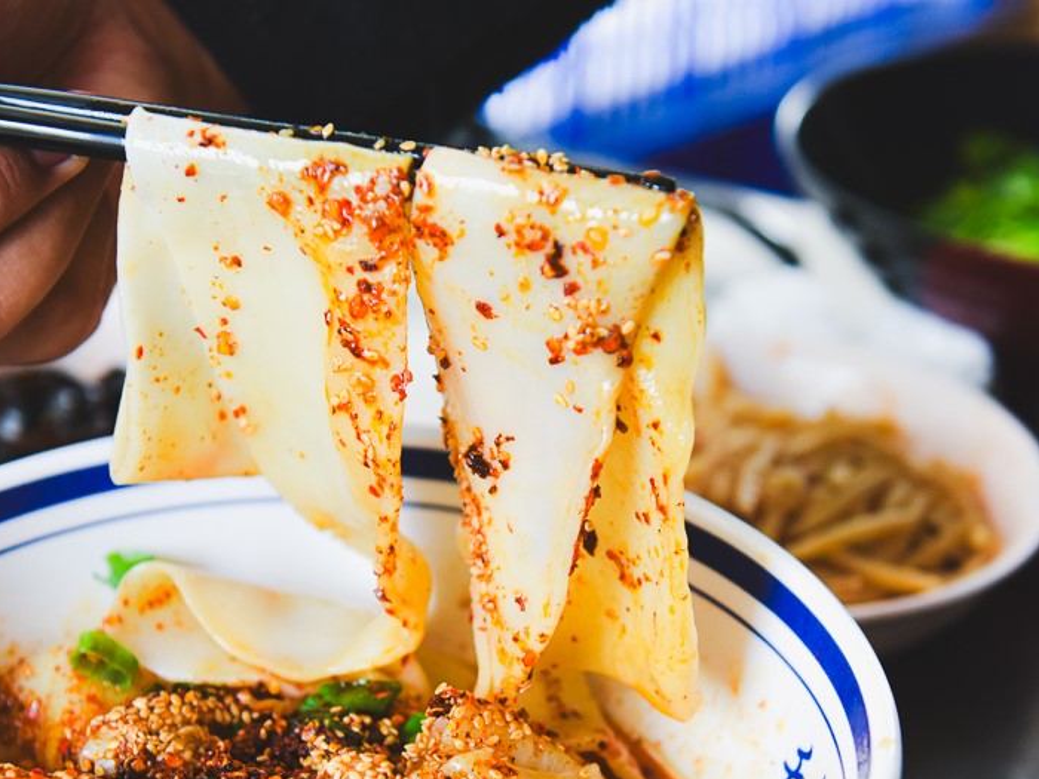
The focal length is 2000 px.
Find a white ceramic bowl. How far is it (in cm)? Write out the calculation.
Location: (925, 435)
Endpoints: (735, 293), (1024, 560)
Apparent size = sqrt((1024 - 735)^2 + (560 - 293)^2) = 393 px
Physical size ≈ 9.1 cm
Depth = focal length * physical size / apparent size = 2000 * 9.1 / 393 = 46.3 cm
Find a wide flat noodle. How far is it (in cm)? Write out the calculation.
Location: (566, 414)
Endpoints: (530, 160), (607, 674)
Apparent size = sqrt((607 - 530)^2 + (674 - 160)^2) = 520 px
Physical size ≈ 7.8 cm
Depth = focal length * physical size / apparent size = 2000 * 7.8 / 520 = 30.0 cm
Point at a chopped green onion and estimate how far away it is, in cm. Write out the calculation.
Location: (351, 698)
Endpoints: (299, 707), (398, 692)
Apparent size = sqrt((398 - 299)^2 + (707 - 692)^2) = 100 px
Physical size ≈ 1.7 cm
Depth = focal length * physical size / apparent size = 2000 * 1.7 / 100 = 34.0 cm
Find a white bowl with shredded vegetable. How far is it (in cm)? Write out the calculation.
Location: (869, 471)
Endpoints: (708, 368), (1017, 569)
Apparent size = sqrt((1017 - 708)^2 + (569 - 368)^2) = 369 px
Physical size ≈ 8.3 cm
Depth = focal length * physical size / apparent size = 2000 * 8.3 / 369 = 45.0 cm
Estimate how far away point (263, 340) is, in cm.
31.7
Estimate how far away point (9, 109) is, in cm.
29.9
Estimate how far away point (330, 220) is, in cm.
29.4
